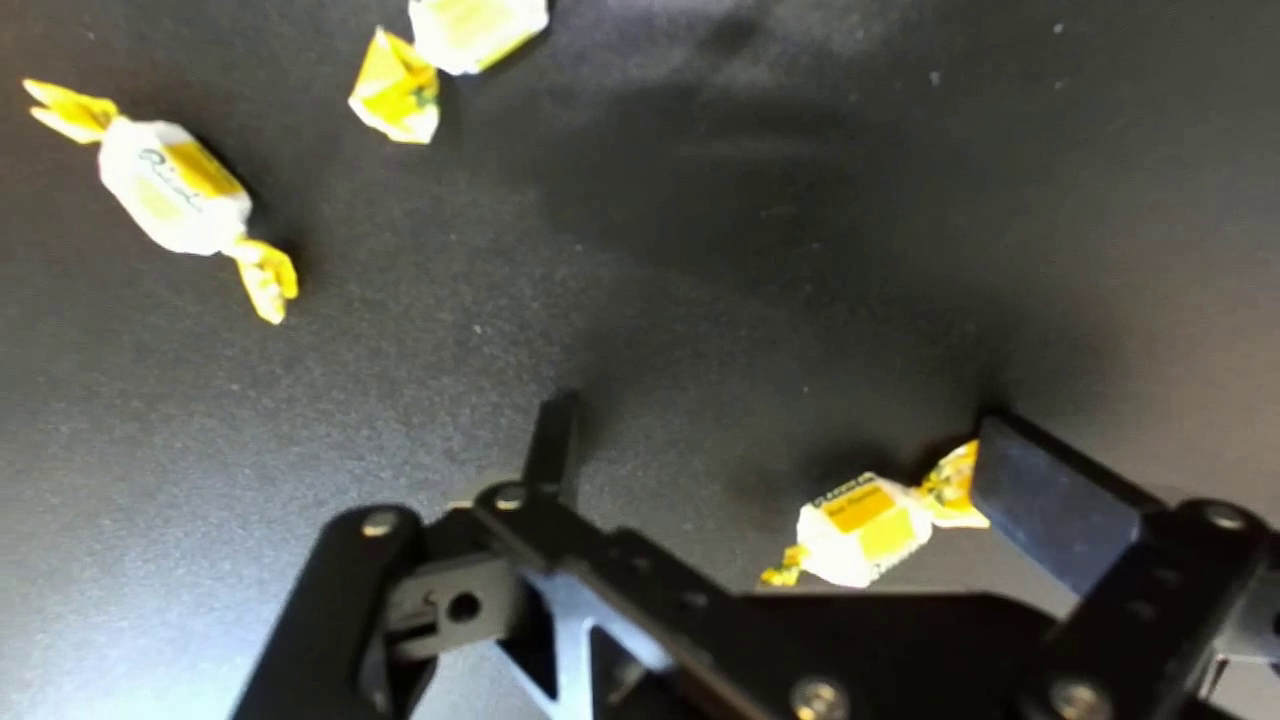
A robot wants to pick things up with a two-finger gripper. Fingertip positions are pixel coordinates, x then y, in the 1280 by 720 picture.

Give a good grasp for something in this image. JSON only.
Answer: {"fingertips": [[139, 249], [257, 131]]}

